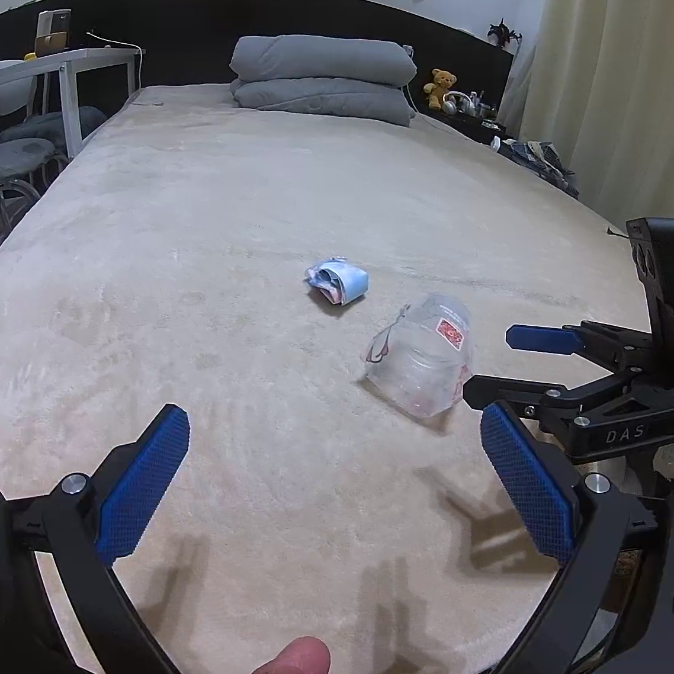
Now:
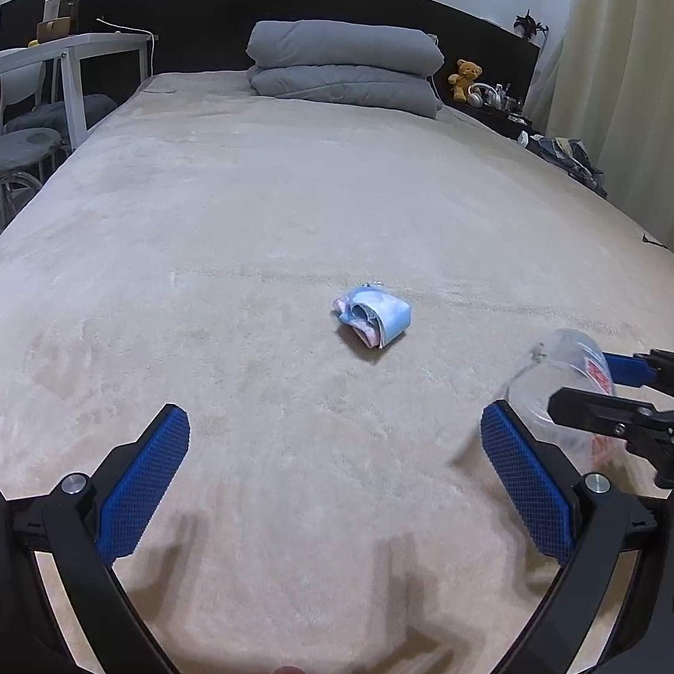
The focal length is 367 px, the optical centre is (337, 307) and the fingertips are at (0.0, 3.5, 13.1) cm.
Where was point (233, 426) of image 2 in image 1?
[225, 361]
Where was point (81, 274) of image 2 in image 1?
[96, 254]
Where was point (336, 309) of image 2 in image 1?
[307, 277]
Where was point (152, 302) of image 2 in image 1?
[158, 273]
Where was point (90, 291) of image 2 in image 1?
[105, 266]
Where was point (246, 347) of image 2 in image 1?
[235, 305]
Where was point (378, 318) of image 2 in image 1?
[339, 279]
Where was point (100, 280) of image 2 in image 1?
[113, 258]
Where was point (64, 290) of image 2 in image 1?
[82, 266]
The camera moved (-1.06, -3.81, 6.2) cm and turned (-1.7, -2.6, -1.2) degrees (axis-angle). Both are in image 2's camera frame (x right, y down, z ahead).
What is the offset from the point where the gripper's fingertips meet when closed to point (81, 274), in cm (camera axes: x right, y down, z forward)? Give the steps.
Match in image 1: (96, 254)
Lens distortion: significant, but it mostly cancels in the depth
Corrected for the turn = (96, 254) rotated by (1.7, 2.6, 1.2) degrees = (119, 240)
Parallax in x = 119 − 81 = 38 px
Pixels from centre = 119 − 337 = -218 px
Depth = (focal length × move right − pixels from centre × move ahead) / parallax = (367 × (-1.06) − (-218) × 6.2) / 38 = (-389.02 − (-1351.6)) / 38 = 962.58 / 38 = 25.3 cm
Right of the camera ≈ -21.6 cm
Down from the camera ≈ -2.8 cm
From the fingertips = (right, down, depth) − fingertips = (-21.6, -2.8, 25.3) − (0.0, 3.5, 13.1) = (-21.6, -6.3, 12.2) cm
Is that point where the fingertips would close? no
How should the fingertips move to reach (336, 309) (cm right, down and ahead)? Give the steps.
Match in image 1: (307, 277)
Lens distortion: small
Corrected for the turn = (307, 277) rotated by (1.7, 2.6, 1.2) degrees = (324, 266)
Parallax in y = 266 − 309 = -43 px
Pixels from centre = 266 − 307 = -41 px
Depth = (focal length × move down − pixels from centre × move ahead) / parallax = (367 × (-3.81) − (-41) × 6.2) / (-43) = (-1398.27 − (-254.2)) / (-43) = -1144.07 / (-43) = 26.6 cm
Right of the camera = (x − centre x) × depth / focal length = (336 − 337) × 26.6 / 367 = -0.1 cm
Down from the camera = (y − centre y) × depth / focal length = (309 − 307) × 26.6 / 367 = 0.1 cm
From the fingertips = (right, down, depth) − fingertips = (-0.1, 0.1, 26.6) − (0.0, 3.5, 13.1) = (-0.1, -3.4, 13.5) cm
Is that point where the fingertips would close? no
